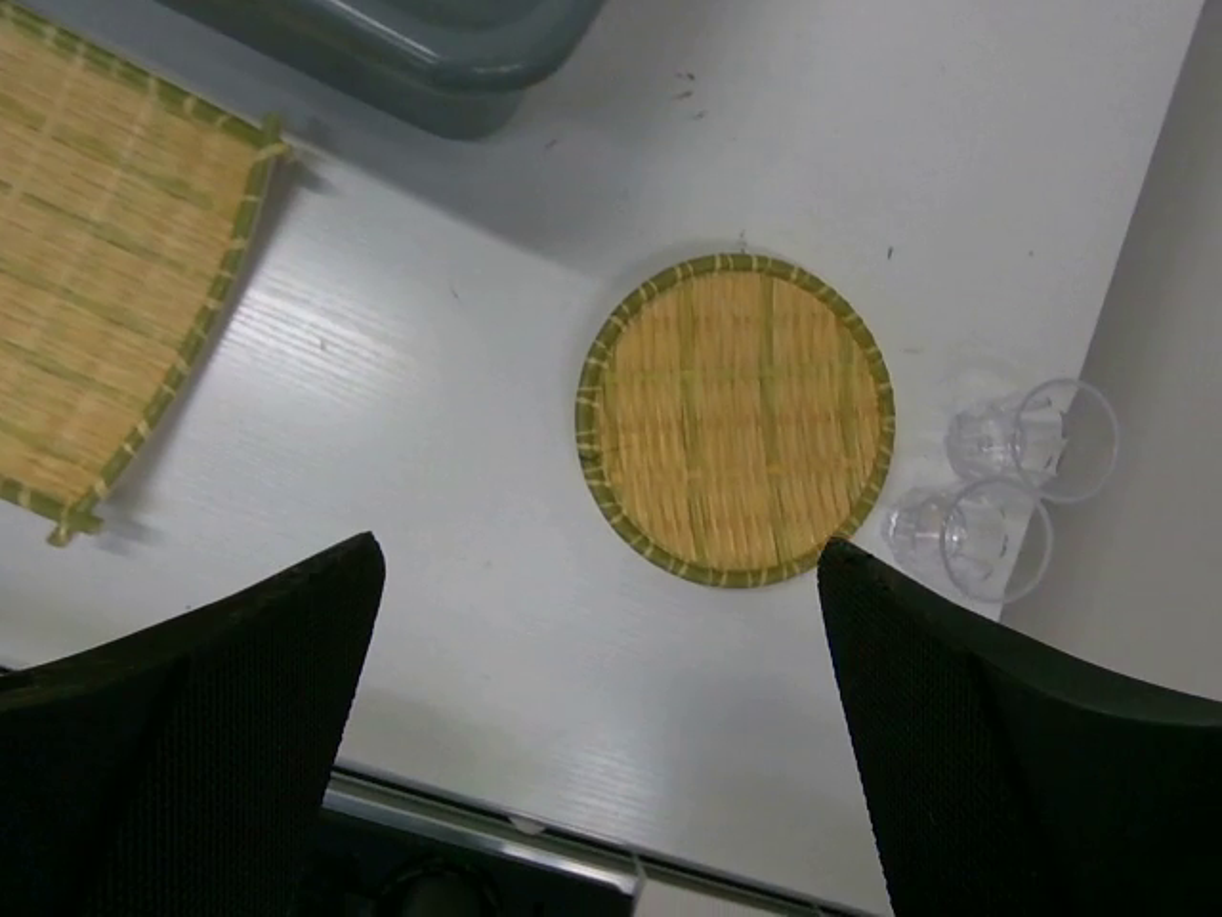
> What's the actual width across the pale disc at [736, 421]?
17.7 centimeters
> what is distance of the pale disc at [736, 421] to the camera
41.0 centimeters
